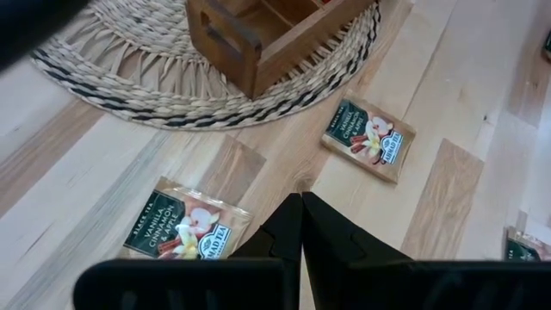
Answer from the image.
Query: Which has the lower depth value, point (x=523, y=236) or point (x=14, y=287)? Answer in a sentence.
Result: Point (x=14, y=287) is nearer.
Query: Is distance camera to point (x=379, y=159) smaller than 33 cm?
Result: yes
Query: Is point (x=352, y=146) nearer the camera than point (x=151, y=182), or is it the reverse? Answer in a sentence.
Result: That's point (x=151, y=182).
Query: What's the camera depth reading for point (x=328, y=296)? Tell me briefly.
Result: About 7.0 cm.
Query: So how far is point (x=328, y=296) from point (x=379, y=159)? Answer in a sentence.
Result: That's roughly 19.5 cm.
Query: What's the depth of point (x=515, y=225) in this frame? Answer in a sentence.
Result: Point (x=515, y=225) sits about 24.9 cm away.
